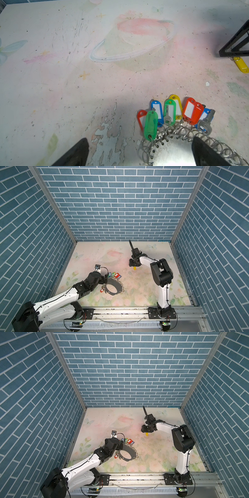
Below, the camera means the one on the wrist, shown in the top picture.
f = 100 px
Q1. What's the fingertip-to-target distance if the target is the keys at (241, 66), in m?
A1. Approximately 0.315 meters

